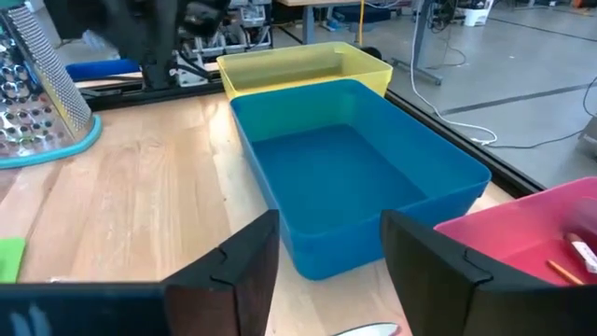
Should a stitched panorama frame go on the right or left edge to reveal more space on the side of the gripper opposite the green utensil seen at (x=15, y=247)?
right
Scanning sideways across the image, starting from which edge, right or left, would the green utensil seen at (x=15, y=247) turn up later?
right
